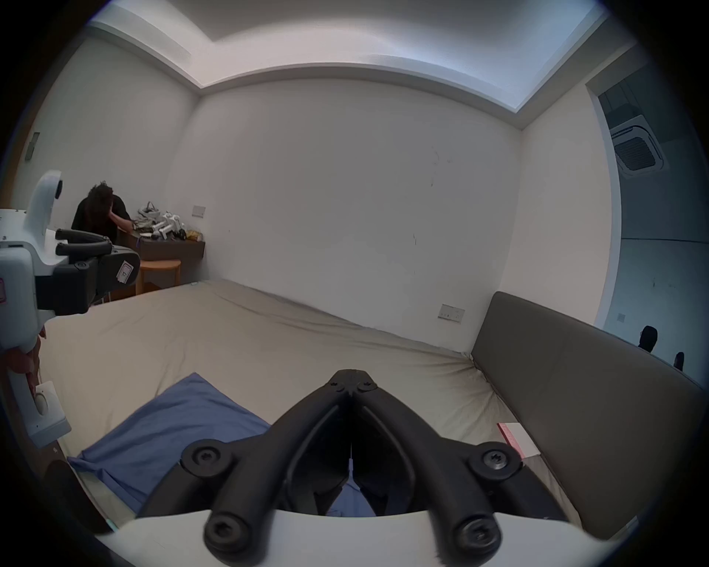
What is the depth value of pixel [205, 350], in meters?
0.634 m
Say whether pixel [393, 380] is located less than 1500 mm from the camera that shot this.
yes
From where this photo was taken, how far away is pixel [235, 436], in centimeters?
36.7 cm
